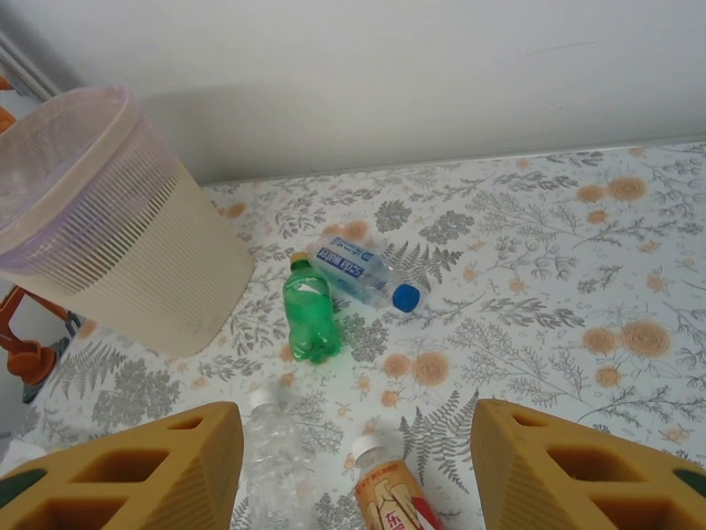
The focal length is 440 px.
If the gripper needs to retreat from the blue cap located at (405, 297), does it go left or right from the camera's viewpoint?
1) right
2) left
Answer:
2)
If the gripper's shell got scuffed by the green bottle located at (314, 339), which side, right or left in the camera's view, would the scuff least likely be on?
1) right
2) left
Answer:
1)
